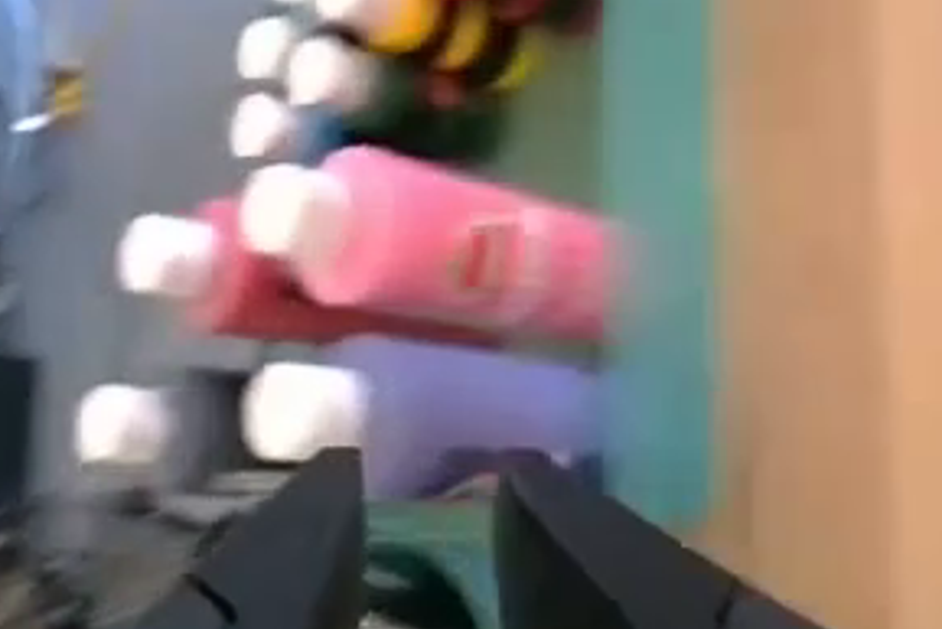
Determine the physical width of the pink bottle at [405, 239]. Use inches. About 1.8 inches.
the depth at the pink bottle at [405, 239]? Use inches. It's about 12.3 inches away.
